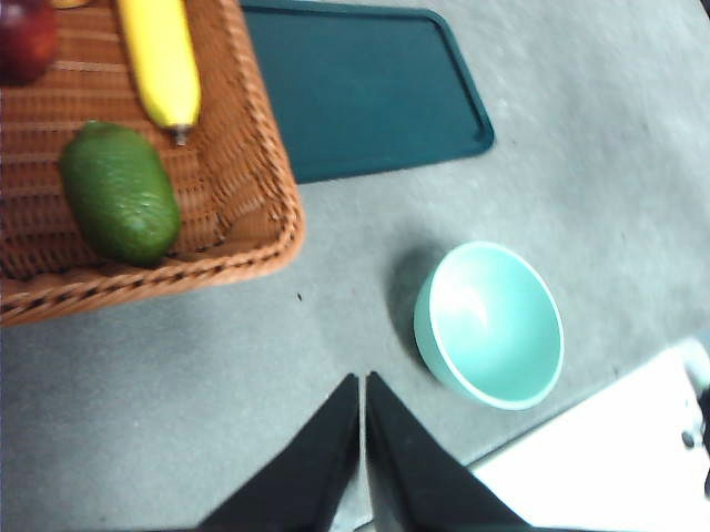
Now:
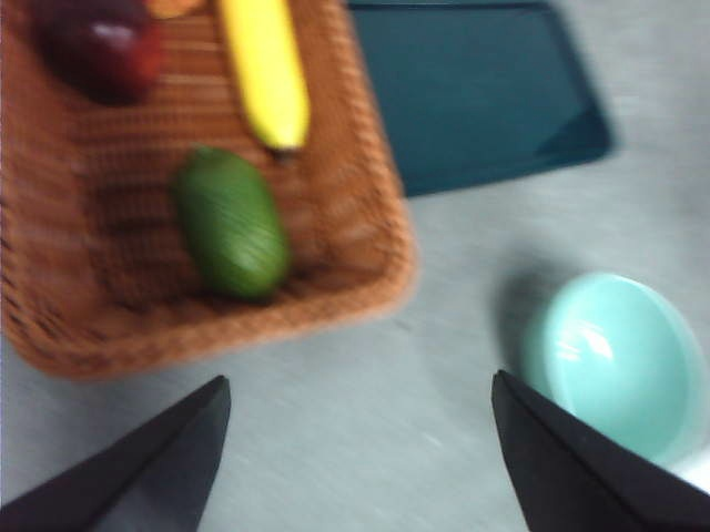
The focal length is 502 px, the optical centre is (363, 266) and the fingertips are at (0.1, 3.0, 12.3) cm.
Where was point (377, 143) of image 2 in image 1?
[270, 122]
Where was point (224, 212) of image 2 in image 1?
[113, 176]
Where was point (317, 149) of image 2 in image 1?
[212, 130]
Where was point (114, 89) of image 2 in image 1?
[7, 67]
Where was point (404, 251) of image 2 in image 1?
[298, 219]
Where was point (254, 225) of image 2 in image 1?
[144, 190]
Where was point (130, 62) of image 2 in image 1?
[23, 41]
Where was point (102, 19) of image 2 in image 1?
out of view
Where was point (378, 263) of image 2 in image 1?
[272, 231]
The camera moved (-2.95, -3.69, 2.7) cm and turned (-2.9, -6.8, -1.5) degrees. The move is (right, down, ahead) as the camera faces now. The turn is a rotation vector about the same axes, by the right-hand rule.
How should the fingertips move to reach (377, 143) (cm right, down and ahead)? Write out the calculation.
Same point in image 1: (270, 122)
Lens distortion: small
With the camera's turn undone = (270, 122) rotated by (2.9, 6.8, 1.5) degrees = (334, 95)
Parallax in y = 95 - 143 = -48 px
Pixels from centre = 95 - 266 = -171 px
Depth = (focal length * move down - pixels from centre * move ahead) / parallax = (502 * (-3.69) - (-171) * 2.7) / (-48) = (-1852.38 - (-461.7)) / (-48) = -1390.68 / (-48) = 29.0 cm
Right of the camera = (x - centre x) * depth / focal length = (377 - 363) * 29.0 / 502 = 0.8 cm
Down from the camera = (y - centre y) * depth / focal length = (143 - 266) * 29.0 / 502 = -7.1 cm
From the fingertips = (right, down, depth) - fingertips = (0.8, -7.1, 29.0) - (0.1, 3.0, 12.3) = (0.7, -10.1, 16.7) cm
Between the fingers? no
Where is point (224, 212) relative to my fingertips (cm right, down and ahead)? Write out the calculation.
Same point in image 1: (113, 176)
Lens distortion: small
With the camera's turn undone = (113, 176) rotated by (2.9, 6.8, 1.5) degrees = (184, 149)
Parallax in y = 149 - 212 = -63 px
Pixels from centre = 149 - 266 = -117 px
Depth = (focal length * move down - pixels from centre * move ahead) / parallax = (502 * (-3.69) - (-117) * 2.7) / (-63) = (-1852.38 - (-315.9)) / (-63) = -1536.48 / (-63) = 24.4 cm
Right of the camera = (x - centre x) * depth / focal length = (224 - 363) * 24.4 / 502 = -6.8 cm
Down from the camera = (y - centre y) * depth / focal length = (212 - 266) * 24.4 / 502 = -2.6 cm
From the fingertips = (right, down, depth) - fingertips = (-6.8, -2.6, 24.4) - (0.1, 3.0, 12.3) = (-6.9, -5.6, 12.1) cm
Between the fingers? no
